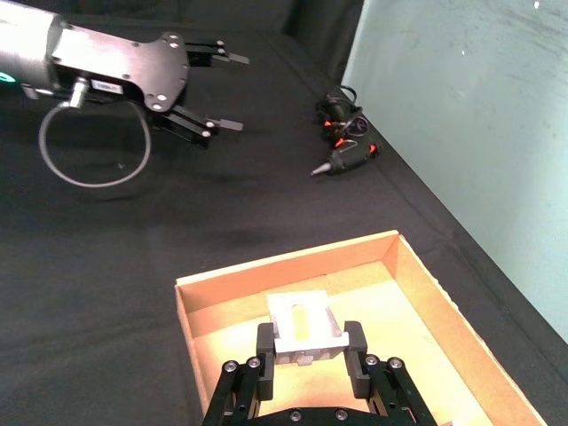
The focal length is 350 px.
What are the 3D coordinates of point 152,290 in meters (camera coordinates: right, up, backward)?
(-0.103, -0.061, -0.275)

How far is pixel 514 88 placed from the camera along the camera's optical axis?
0.60 m

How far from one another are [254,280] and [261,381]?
14.7 centimetres

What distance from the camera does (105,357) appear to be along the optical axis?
0.766ft

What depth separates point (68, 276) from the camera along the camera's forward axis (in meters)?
0.27

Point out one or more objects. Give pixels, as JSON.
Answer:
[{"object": "angle iron", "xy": [303, 326]}]

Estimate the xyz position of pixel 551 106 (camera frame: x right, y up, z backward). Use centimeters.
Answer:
(42.6, 17.1, -55.0)

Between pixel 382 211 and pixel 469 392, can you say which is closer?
pixel 469 392

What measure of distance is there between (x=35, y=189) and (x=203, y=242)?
162 mm

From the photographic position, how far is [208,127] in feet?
0.92

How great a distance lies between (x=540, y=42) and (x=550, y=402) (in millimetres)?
544

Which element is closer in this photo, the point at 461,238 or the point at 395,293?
the point at 395,293

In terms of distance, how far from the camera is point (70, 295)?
10.12 inches

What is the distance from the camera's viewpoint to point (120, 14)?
26.94 inches

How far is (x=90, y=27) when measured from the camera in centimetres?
59.3

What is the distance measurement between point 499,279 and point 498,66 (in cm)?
45.2

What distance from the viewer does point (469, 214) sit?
716 mm

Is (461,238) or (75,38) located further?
(461,238)
